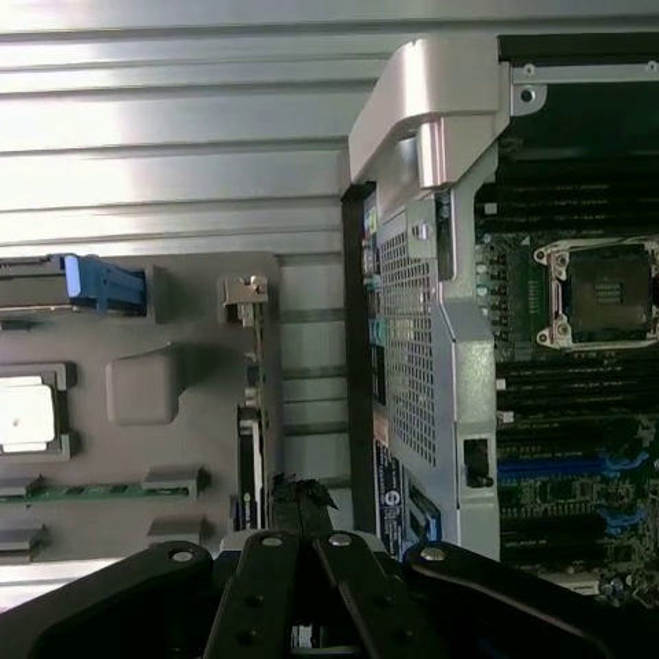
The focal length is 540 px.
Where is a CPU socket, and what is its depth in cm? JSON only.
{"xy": [608, 282], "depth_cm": 36.4}
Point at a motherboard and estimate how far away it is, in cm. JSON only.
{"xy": [596, 250], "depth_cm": 36.3}
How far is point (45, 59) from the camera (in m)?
0.368
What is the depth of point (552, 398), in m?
0.364
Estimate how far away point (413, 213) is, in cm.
22.5
